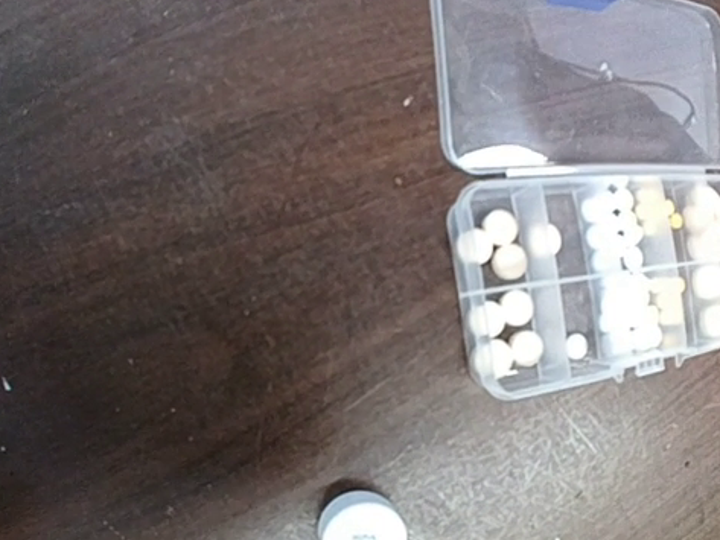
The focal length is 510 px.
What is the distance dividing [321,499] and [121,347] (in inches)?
3.05

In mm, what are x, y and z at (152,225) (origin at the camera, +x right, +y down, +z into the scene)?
(-63, -14, 148)

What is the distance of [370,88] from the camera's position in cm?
16.4

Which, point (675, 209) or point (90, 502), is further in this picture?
point (675, 209)

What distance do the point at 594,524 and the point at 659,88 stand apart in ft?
0.58

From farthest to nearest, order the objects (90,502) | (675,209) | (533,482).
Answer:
(675,209)
(533,482)
(90,502)

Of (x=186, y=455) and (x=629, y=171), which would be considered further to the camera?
(x=629, y=171)

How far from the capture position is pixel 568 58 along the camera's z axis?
0.585ft

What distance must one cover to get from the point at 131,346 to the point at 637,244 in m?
0.18

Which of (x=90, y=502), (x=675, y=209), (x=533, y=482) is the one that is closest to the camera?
(x=90, y=502)

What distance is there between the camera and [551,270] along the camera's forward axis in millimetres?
164

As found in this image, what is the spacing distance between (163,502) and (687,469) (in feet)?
0.64

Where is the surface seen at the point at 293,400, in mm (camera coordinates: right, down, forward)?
(-20, 39, 148)

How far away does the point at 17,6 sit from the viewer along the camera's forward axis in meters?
0.15

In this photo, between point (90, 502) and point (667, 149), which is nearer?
point (90, 502)

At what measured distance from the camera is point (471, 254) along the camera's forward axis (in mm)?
157

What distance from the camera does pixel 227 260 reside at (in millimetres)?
150

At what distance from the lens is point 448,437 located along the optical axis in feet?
0.50

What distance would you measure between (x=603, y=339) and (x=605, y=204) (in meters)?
0.05

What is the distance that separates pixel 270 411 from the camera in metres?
0.15

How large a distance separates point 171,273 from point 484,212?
10.1 centimetres

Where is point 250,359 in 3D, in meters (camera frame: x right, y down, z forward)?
(-0.032, 0.026, 0.148)

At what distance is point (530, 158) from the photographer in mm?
170
